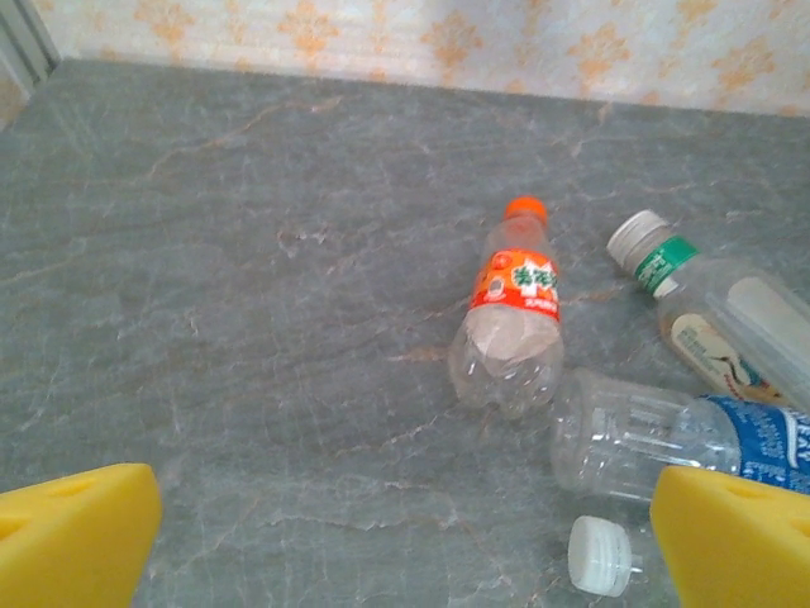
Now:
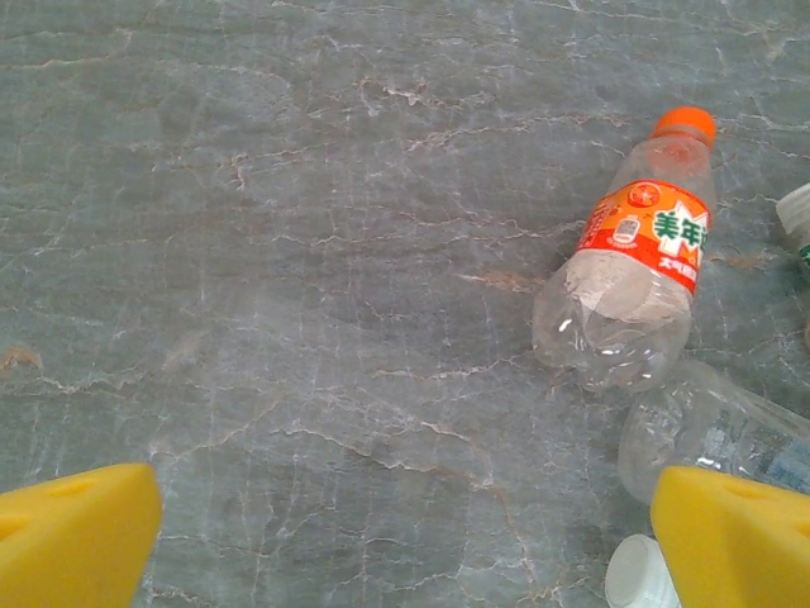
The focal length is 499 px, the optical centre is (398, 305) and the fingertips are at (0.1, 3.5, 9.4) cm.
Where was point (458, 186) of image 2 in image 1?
[371, 293]
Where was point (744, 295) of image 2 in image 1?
[610, 319]
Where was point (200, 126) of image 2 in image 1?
[153, 295]
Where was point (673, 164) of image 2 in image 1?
[517, 235]
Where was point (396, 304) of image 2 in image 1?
[342, 393]
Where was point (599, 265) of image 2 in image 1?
[483, 316]
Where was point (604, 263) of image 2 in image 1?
[486, 313]
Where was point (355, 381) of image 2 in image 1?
[321, 464]
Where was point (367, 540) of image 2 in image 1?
[362, 599]
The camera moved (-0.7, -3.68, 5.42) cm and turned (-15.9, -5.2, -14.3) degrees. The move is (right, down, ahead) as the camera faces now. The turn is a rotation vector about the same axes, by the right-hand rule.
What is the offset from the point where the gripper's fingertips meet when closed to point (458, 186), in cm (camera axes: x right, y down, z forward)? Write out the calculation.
In image 1: (371, 293)
Lens distortion: small
With the camera's turn undone = (371, 293) rotated by (15.9, 5.2, 14.3) degrees = (438, 150)
Parallax in y = 150 - 186 = -36 px
Pixels from centre = 150 - 305 = -155 px
Depth = (focal length · move down - pixels from centre · move ahead) / parallax = (499 · (-3.68) - (-155) · 5.42) / (-36) = (-1836.32 - (-840.1)) / (-36) = -996.22 / (-36) = 27.7 cm
Right of the camera = (x - centre x) · depth / focal length = (458 - 398) · 27.7 / 499 = 3.3 cm
Down from the camera = (y - centre y) · depth / focal length = (186 - 305) · 27.7 / 499 = -6.6 cm
Offset = (right, down, depth) - fingertips = (3.3, -6.6, 27.7) - (0.1, 3.5, 9.4) = (3.2, -10.1, 18.3) cm
If I closed now, would that point be between the fingertips? no
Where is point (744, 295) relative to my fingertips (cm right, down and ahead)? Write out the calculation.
In image 1: (610, 319)
Lens distortion: small
With the camera's turn undone = (610, 319) rotated by (15.9, 5.2, 14.3) degrees = (677, 239)
Parallax in x = 677 - 744 = -67 px
Pixels from centre = 677 - 398 = 279 px
Depth = (focal length · move right - pixels from centre · move ahead) / parallax = (499 · (-0.7) - 279 · 5.42) / (-67) = (-349.3 - 1512.18) / (-67) = -1861.48 / (-67) = 27.8 cm
Right of the camera ≈ 19.5 cm
Down from the camera ≈ -0.5 cm
Offset = (right, down, depth) - fingertips = (19.5, -0.5, 27.8) - (0.1, 3.5, 9.4) = (19.4, -4.0, 18.4) cm
If I closed now, would that point be between the fingertips? no
